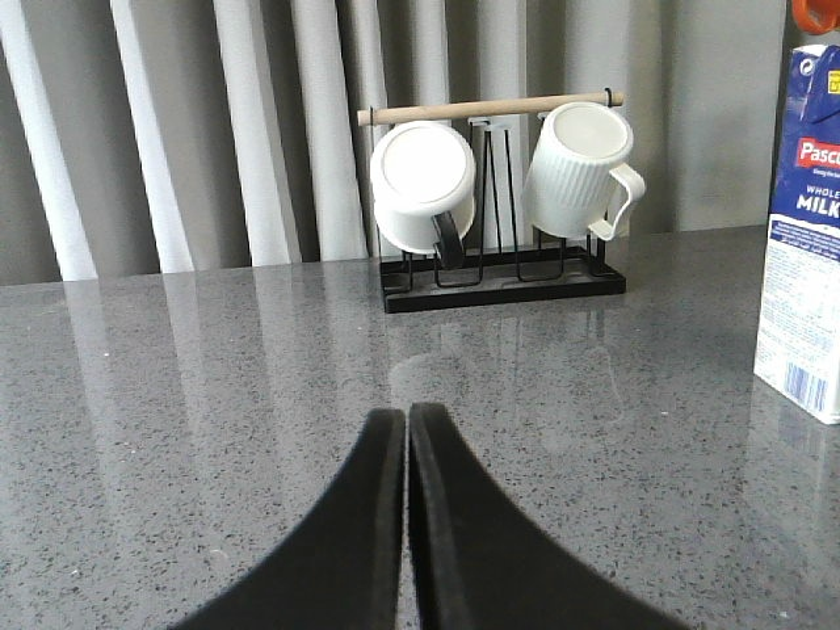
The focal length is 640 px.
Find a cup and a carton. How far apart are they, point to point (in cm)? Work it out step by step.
Cup: pixel (579, 167), depth ≈ 52.8 cm
Carton: pixel (797, 351), depth ≈ 38.3 cm
Offset in the image plane ≈ 16.3 cm
Depth offset = 52.8 − 38.3 = 14.5 cm
Straight-line distance = √(offset in the image plane² + depth offset²) = √(16.3² + 14.5²) = 21.8 cm
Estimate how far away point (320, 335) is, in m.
0.543
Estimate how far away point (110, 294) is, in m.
0.699
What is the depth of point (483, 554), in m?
0.070
